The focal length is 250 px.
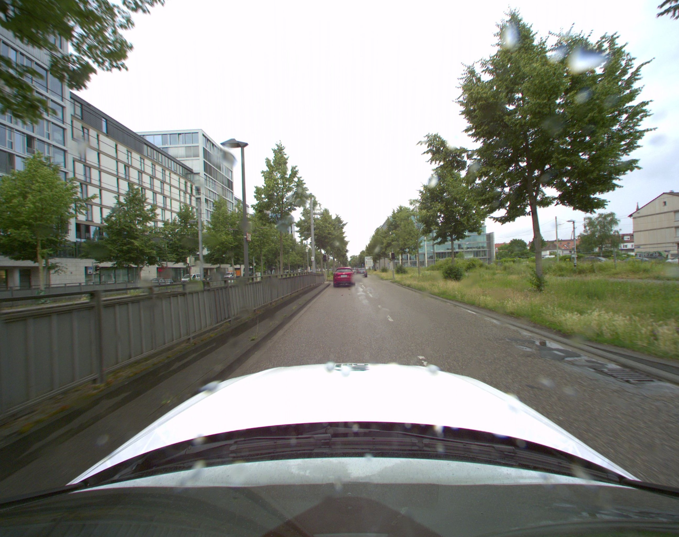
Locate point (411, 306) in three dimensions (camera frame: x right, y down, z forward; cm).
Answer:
(258, 149, 981)

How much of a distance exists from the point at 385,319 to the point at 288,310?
3.24 meters

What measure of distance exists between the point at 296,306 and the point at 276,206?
14.8 feet

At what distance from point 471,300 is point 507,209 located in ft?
17.3

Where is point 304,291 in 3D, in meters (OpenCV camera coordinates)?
(-2.09, 1.29, 13.32)

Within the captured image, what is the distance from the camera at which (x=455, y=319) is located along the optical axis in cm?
722

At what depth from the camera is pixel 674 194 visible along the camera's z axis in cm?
4525

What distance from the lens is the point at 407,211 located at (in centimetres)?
2993

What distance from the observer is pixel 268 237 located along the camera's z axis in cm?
3993

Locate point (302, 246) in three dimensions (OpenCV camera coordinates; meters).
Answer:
(-13.08, -6.48, 79.55)

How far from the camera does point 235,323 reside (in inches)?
215

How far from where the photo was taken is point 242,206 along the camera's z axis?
6.65 m

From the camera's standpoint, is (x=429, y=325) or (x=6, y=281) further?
(x=6, y=281)

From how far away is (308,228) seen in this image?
29676mm

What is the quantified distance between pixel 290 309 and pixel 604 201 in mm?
13860

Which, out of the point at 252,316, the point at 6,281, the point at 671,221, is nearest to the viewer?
the point at 252,316

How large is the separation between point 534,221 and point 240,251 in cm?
3204

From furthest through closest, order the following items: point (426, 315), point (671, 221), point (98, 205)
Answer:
point (671, 221), point (98, 205), point (426, 315)

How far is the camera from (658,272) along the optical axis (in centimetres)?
1561

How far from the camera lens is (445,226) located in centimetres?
2068

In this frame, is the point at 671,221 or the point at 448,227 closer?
the point at 448,227

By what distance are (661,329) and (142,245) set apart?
39.1 meters

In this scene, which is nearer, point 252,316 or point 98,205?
point 252,316
